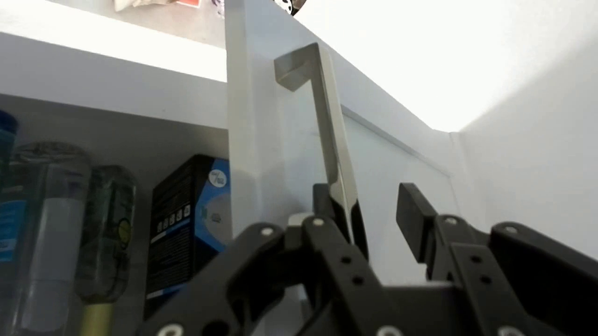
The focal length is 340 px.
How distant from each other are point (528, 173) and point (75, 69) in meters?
0.520

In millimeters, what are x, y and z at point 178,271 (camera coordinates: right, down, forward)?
(-124, 104, 346)

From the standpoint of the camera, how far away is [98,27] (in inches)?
25.66

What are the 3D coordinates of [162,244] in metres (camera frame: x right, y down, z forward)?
(-0.160, 0.087, 0.394)

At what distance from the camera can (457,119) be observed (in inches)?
21.51

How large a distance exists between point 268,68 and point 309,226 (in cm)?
10.9

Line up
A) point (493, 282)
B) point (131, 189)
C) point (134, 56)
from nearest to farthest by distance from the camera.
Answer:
1. point (493, 282)
2. point (131, 189)
3. point (134, 56)

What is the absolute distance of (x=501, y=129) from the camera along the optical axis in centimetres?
48.5

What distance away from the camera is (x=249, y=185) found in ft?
0.521

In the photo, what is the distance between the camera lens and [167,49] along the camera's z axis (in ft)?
2.342

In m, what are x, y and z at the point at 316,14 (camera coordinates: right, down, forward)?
(0.036, -0.371, 0.825)

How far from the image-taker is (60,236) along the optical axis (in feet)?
1.029

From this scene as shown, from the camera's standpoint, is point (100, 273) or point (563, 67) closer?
point (100, 273)

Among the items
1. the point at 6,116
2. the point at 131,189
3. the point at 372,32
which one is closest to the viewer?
the point at 6,116

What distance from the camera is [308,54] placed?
0.634 feet

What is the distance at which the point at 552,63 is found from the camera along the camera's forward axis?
1.429 feet

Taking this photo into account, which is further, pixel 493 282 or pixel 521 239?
pixel 521 239

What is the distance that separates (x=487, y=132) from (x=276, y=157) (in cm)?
43.6

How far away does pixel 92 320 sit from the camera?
1.086 ft

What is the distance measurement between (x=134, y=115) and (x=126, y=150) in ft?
0.230

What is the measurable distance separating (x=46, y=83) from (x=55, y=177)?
96mm

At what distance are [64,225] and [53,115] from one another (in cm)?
10.3

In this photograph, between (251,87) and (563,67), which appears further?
(563,67)
